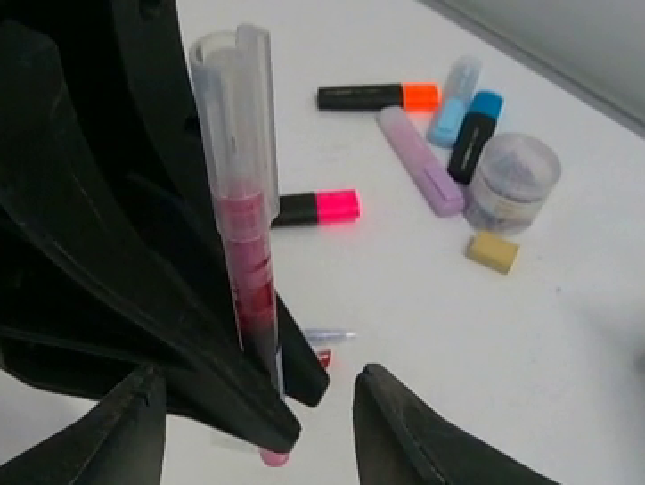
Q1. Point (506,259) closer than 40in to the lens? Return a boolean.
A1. True

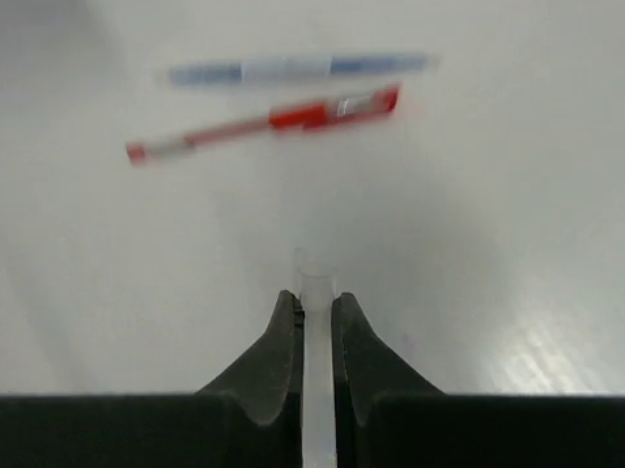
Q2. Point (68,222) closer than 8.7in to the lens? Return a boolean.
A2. False

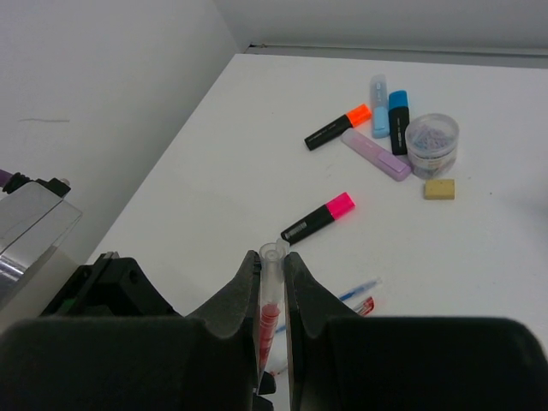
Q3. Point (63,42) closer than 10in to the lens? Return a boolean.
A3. False

